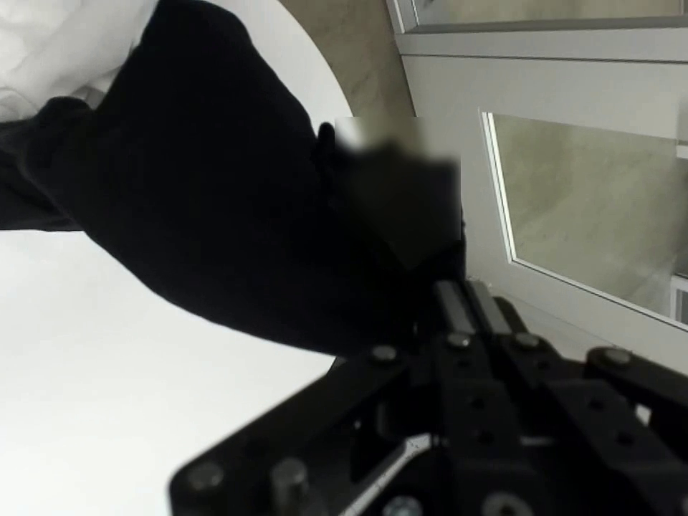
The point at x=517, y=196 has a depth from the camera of 182.2cm.
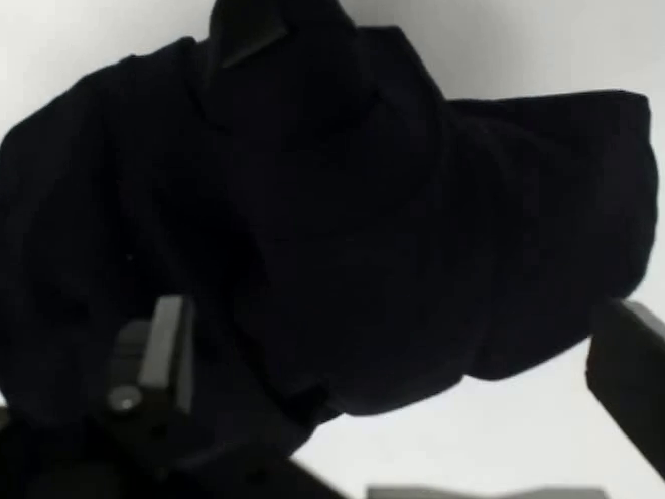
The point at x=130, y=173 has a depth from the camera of 22.5cm.
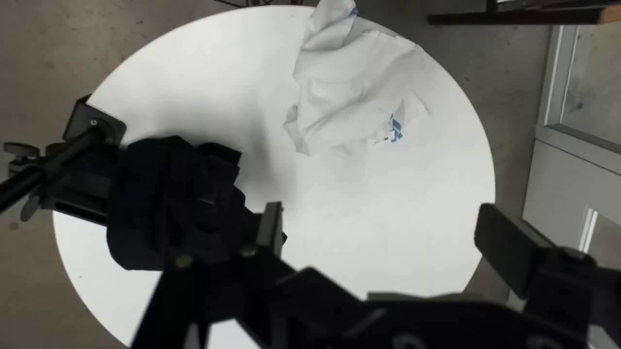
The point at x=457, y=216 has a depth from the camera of 76.5cm.
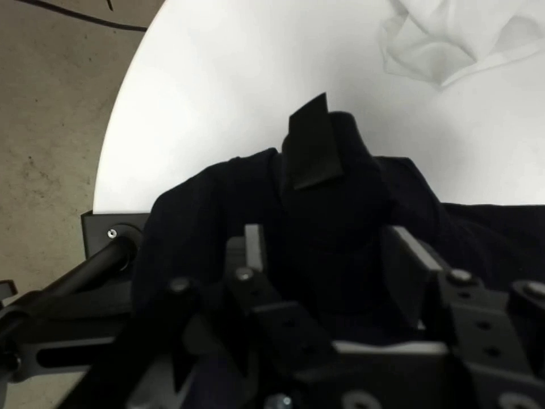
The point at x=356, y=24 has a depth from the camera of 40.3cm.
